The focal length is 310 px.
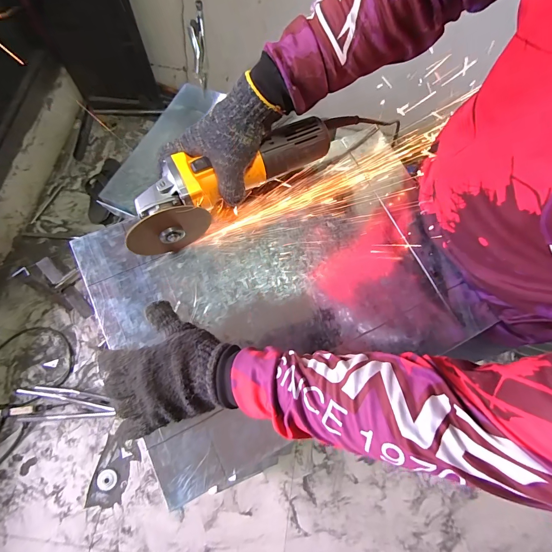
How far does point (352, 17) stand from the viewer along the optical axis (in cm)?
29.2

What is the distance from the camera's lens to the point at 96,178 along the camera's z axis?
1.318 metres

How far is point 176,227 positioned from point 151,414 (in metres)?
0.212

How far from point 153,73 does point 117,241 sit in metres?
1.358

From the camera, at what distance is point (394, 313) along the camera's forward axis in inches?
16.75

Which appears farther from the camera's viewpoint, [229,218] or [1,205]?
[1,205]

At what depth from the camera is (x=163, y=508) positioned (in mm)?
978

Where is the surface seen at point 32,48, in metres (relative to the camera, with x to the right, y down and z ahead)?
(-0.949, -0.890, 1.206)

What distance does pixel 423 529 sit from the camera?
108.7cm

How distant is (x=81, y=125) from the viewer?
139.2 cm

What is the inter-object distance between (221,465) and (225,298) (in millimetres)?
196

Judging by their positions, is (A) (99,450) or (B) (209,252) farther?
(A) (99,450)

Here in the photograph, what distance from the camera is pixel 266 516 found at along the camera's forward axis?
1.000m

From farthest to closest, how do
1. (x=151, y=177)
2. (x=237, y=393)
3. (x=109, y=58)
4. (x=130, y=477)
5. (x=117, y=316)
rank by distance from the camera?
1. (x=109, y=58)
2. (x=130, y=477)
3. (x=151, y=177)
4. (x=117, y=316)
5. (x=237, y=393)

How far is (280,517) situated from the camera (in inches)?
39.64

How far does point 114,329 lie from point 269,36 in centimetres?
133.0

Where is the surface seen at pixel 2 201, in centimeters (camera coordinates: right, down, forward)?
(-99.3, -26.9, 112.1)

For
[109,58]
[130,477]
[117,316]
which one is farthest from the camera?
[109,58]

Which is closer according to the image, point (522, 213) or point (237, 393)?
point (522, 213)

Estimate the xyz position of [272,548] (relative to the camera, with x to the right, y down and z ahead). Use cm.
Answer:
(-1.0, 86.1, 97.4)

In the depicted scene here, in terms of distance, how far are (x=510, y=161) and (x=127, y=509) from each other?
4.172 ft

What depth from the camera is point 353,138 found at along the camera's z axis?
1.687 feet

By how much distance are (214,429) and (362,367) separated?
20.7 centimetres
